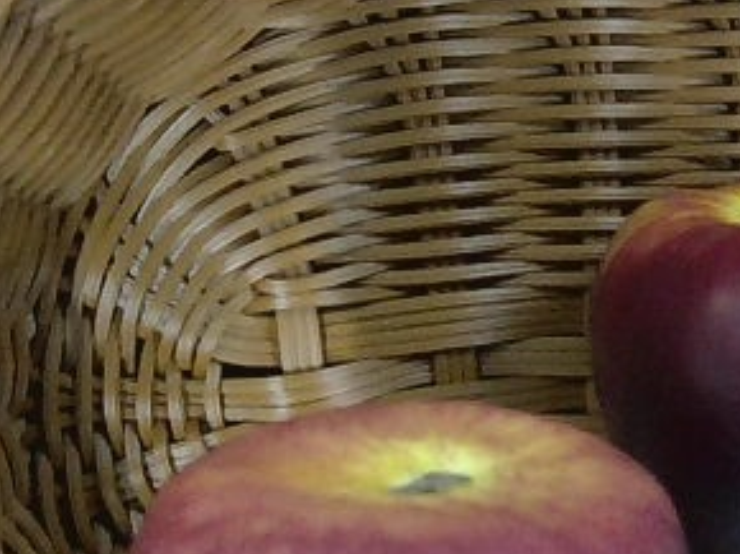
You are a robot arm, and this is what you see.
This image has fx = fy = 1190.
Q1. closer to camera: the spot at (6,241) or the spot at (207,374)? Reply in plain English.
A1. The spot at (6,241), I think.

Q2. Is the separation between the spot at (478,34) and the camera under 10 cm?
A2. no

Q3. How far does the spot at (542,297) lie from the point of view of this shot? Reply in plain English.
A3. It's 24.1 cm away.

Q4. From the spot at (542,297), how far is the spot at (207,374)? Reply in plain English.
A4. Best guess: 6.9 cm.

